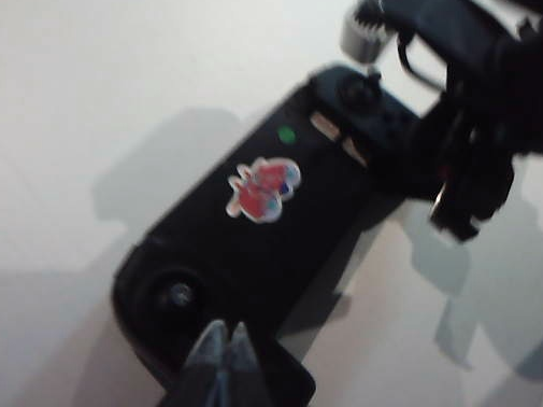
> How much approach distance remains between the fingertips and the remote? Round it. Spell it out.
Sixteen centimetres.
